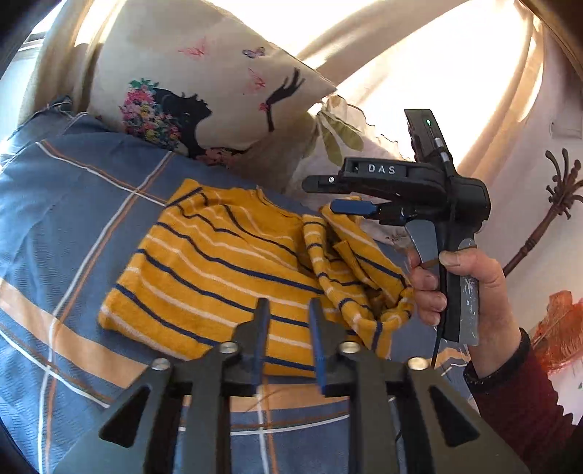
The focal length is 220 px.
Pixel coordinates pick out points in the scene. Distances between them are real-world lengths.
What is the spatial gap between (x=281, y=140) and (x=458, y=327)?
1.427ft

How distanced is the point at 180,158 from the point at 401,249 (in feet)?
2.213

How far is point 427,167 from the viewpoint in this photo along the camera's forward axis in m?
0.134

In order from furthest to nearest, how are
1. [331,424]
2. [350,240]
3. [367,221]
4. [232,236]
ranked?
[367,221], [350,240], [232,236], [331,424]

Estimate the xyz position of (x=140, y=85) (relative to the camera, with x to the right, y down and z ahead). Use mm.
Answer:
(-214, -230, 204)

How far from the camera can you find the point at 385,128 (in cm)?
42.3

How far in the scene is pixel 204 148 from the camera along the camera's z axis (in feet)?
1.100

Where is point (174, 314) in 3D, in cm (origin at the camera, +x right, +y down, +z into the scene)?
(-8.6, 5.2, 14.6)

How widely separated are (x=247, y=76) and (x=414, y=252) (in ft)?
0.968

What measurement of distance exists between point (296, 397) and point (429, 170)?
0.702ft

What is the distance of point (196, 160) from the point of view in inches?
13.87

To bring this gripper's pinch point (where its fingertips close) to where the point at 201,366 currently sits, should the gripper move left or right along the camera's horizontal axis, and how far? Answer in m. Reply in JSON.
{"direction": "left", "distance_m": 0.031}

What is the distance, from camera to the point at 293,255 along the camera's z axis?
28.2cm

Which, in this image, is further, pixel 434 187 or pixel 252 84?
pixel 252 84

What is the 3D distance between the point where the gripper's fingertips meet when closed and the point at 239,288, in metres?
0.081

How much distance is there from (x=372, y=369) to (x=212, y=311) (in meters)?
0.135

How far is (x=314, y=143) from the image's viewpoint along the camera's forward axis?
39.3 cm

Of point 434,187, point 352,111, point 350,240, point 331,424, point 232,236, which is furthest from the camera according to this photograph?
point 352,111

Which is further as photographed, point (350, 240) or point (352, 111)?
point (352, 111)

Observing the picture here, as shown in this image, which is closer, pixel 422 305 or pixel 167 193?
pixel 422 305

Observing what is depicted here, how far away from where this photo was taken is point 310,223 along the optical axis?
28.2 cm

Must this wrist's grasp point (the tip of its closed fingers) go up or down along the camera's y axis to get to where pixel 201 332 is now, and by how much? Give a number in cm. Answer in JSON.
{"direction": "down", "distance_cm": 3.0}

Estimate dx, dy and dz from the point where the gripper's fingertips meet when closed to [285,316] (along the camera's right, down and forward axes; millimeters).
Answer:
(-4, 30, 66)

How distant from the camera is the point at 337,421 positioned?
0.528 ft

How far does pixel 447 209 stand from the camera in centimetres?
14.1

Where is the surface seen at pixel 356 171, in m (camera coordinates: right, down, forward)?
(0.053, -0.058, 0.165)

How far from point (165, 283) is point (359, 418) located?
0.532 ft
